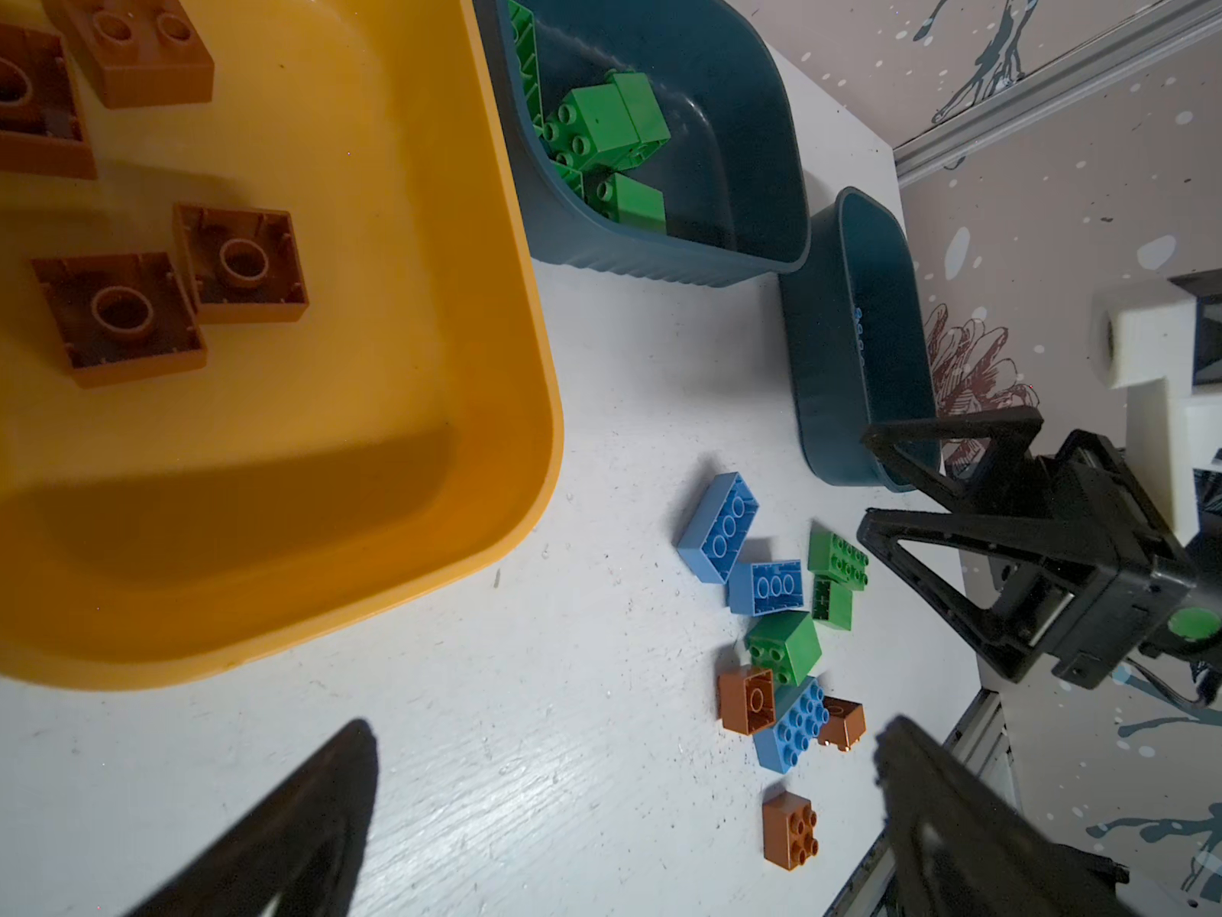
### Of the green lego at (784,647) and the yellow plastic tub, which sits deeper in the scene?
The green lego

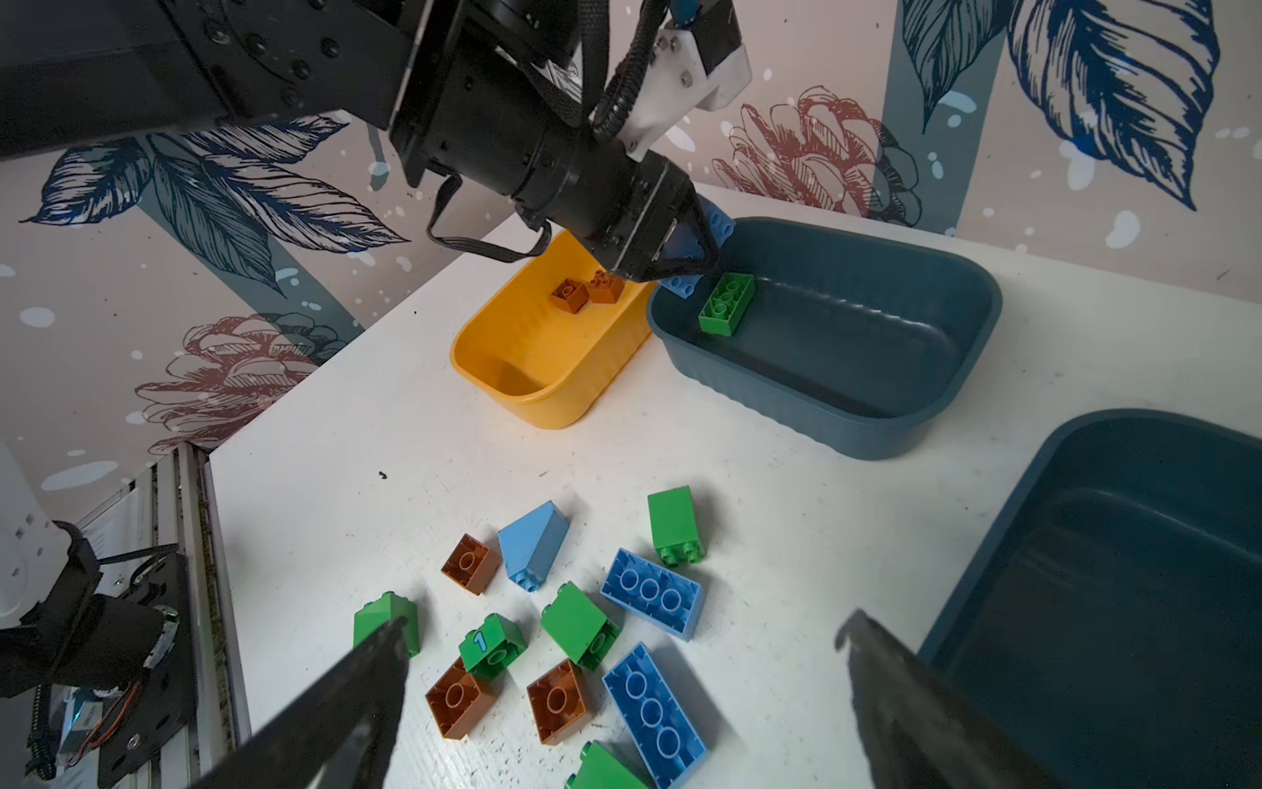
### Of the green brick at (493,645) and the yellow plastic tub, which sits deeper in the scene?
The yellow plastic tub

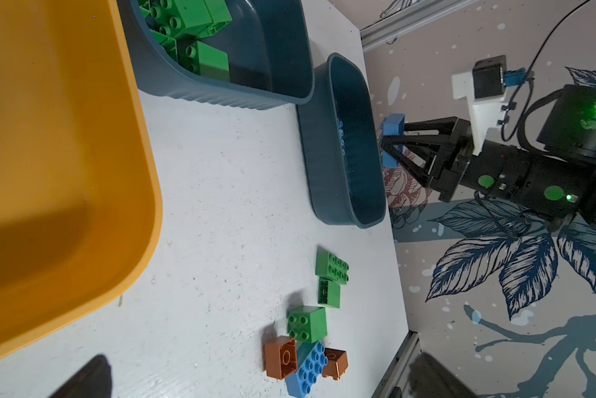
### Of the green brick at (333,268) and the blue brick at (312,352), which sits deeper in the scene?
The green brick

